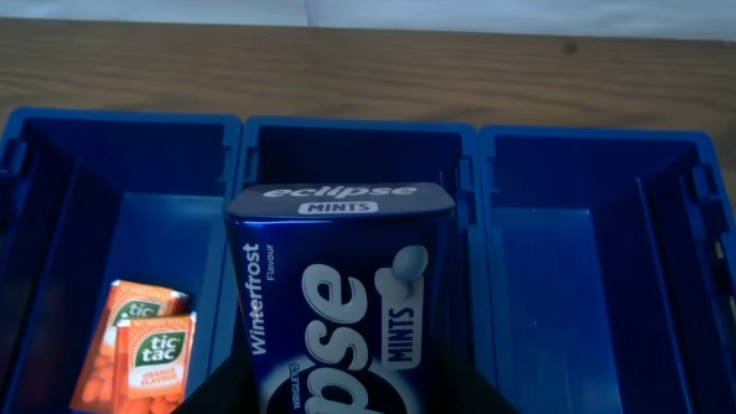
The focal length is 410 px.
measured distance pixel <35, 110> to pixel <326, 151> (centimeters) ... 13.2
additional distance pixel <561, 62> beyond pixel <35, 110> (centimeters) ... 12.3
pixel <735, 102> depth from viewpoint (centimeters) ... 29.5
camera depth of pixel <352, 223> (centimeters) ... 6.2
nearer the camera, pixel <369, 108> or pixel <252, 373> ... pixel <252, 373>
